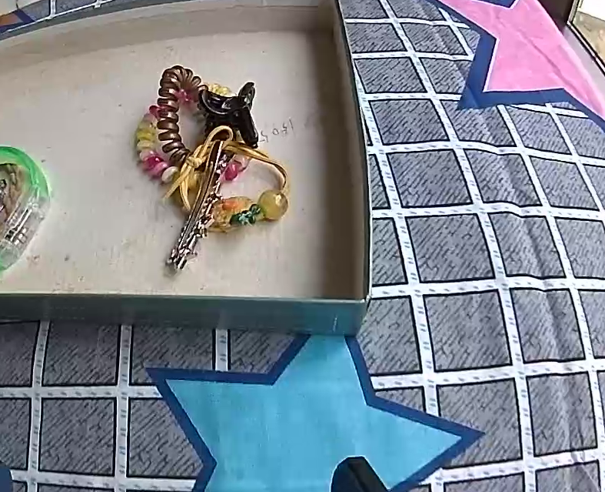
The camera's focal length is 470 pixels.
Operator: From the camera, how far is the spot at (288, 336) (millimeters)? Format: JSON
Robot: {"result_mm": 194}
Operator: Find which of the spot at (463, 251) and the spot at (286, 121) lies farther from the camera. Format: JSON
Robot: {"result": "spot at (286, 121)"}
Operator: Estimate how far the spot at (463, 251) lies from the spot at (322, 190) in the physical scene. Measure in millimeters. Format: JSON
Robot: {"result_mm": 72}
Operator: How far back from the lens is the spot at (405, 130) (millimeters)? Format: JSON
Robot: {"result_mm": 249}
Operator: More than 98mm between the camera and the spot at (199, 469)? Format: JSON
Robot: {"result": true}
